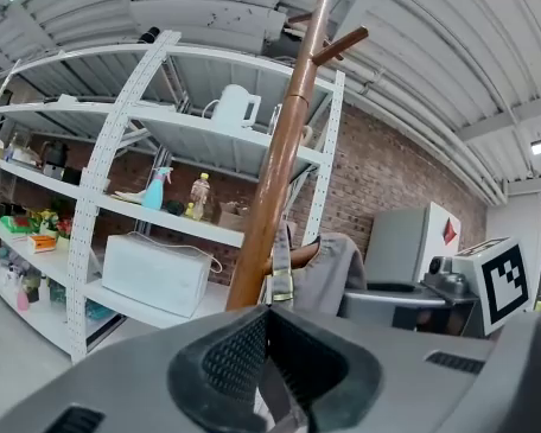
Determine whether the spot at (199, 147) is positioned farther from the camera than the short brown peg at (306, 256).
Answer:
Yes.
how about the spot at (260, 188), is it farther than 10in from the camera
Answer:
No.
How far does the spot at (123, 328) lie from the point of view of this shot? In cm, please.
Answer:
86.5cm.
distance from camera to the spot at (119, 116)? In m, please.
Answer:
0.601m.
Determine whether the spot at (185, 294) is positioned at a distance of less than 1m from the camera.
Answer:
Yes.
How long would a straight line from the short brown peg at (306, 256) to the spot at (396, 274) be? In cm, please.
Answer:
126.4cm.
